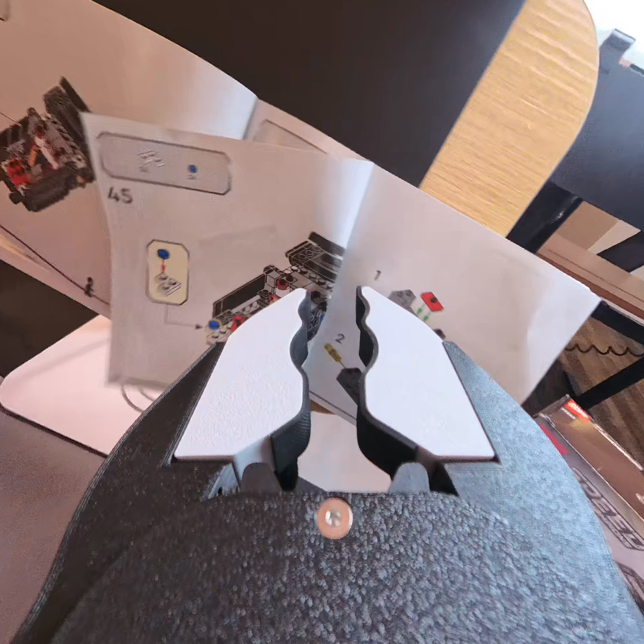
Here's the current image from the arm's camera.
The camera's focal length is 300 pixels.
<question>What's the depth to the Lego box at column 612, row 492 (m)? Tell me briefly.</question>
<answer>Roughly 0.244 meters from the viewpoint.</answer>
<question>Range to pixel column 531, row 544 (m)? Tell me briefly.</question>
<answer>0.047 meters.</answer>
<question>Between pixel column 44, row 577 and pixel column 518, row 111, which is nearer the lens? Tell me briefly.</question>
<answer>pixel column 518, row 111</answer>
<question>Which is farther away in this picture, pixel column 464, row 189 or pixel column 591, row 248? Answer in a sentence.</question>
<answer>Pixel column 591, row 248 is further.</answer>
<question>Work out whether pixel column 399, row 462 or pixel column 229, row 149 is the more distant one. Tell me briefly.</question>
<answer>Pixel column 229, row 149, by depth.</answer>
